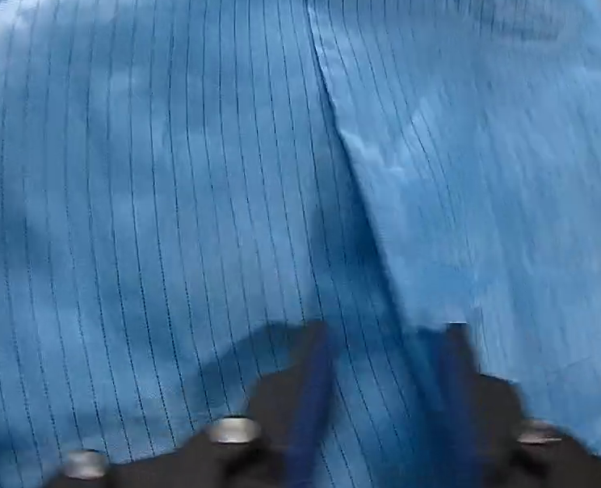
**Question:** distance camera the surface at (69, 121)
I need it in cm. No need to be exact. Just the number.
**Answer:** 11

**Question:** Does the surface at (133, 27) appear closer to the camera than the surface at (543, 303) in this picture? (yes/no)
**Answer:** yes

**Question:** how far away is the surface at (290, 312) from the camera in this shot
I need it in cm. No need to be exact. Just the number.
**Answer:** 12

